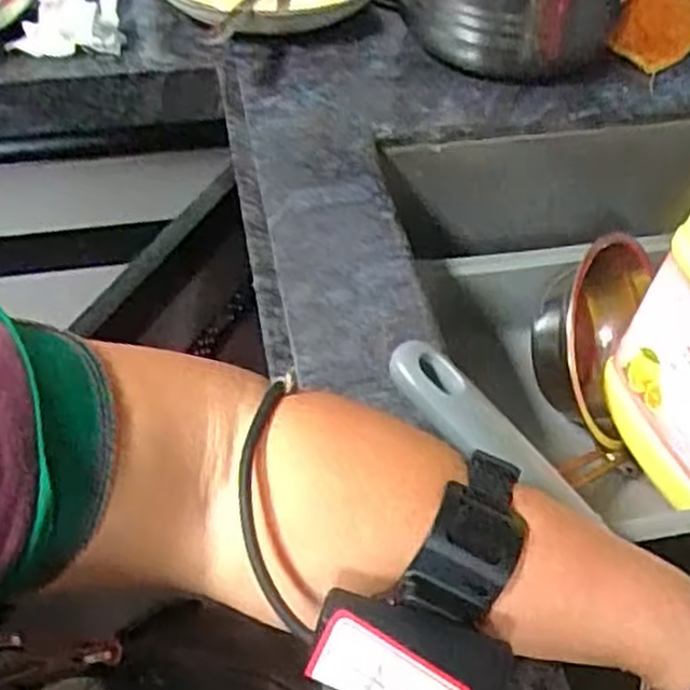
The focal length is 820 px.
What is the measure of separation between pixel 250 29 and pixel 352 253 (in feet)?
0.888

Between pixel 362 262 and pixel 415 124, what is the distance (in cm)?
17.2

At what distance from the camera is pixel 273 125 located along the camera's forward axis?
0.624 meters

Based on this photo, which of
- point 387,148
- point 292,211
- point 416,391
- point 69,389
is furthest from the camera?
point 387,148

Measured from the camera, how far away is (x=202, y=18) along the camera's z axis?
0.711 m

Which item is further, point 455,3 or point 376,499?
point 455,3

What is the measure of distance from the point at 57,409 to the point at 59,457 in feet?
0.053

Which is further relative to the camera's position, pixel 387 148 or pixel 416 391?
pixel 387 148

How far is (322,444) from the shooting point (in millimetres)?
318

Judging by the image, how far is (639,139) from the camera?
0.651 metres

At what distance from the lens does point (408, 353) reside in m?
0.402

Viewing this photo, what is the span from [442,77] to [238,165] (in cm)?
20.5

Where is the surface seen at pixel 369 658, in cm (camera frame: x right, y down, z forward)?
(0.8, 10.8, 27.2)

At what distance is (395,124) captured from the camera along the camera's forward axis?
62.6 cm

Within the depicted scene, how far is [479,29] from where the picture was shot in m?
0.637

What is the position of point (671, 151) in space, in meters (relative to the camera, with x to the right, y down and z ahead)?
(0.262, -0.155, 0.655)

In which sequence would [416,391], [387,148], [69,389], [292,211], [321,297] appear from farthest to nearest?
[387,148], [292,211], [321,297], [416,391], [69,389]

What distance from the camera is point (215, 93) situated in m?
0.672

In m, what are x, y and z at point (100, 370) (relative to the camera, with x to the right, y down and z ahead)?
(-0.087, 0.010, 0.305)

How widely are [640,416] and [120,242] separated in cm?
50.4

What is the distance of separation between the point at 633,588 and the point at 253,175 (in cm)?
39.2

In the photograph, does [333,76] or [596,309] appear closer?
[596,309]

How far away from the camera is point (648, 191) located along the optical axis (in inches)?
26.27
